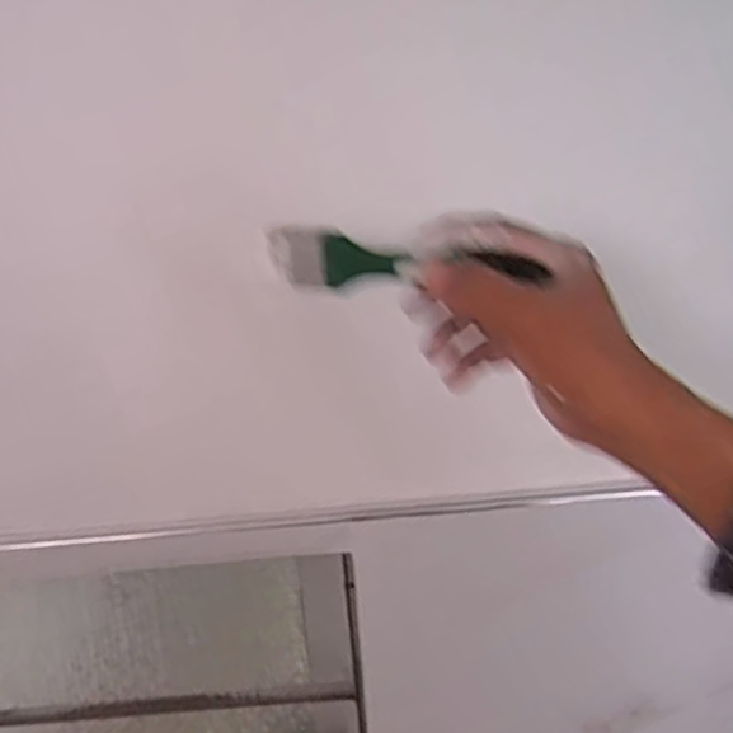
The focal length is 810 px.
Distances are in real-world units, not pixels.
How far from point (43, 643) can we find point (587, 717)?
57.5 centimetres

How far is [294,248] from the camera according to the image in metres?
0.465

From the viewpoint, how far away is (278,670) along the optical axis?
89.6 centimetres

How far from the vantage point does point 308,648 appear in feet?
2.917

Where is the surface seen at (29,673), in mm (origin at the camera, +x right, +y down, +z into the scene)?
(-379, 345, 887)

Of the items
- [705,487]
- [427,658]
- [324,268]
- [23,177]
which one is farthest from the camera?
[23,177]

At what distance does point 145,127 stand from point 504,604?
0.624 meters

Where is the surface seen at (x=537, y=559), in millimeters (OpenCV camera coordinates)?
(156, 178, 754)

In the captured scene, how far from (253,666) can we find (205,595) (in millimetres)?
98

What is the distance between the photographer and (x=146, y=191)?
894 mm

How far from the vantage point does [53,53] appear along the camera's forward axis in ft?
2.735

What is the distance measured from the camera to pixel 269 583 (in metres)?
0.880

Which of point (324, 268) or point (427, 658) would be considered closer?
point (324, 268)

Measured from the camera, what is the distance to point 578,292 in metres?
0.393

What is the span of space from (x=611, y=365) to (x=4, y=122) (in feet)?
2.348

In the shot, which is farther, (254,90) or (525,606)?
(254,90)

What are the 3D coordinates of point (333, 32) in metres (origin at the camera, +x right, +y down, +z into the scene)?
(-0.036, -0.347, 0.836)

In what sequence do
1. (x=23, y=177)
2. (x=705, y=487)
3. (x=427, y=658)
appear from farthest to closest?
1. (x=23, y=177)
2. (x=427, y=658)
3. (x=705, y=487)

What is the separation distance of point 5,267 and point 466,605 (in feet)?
1.965

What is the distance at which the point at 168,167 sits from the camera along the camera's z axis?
884mm

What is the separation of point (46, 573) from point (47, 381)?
210 mm

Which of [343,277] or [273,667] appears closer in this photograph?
[343,277]

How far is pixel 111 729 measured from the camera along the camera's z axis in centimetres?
94.3
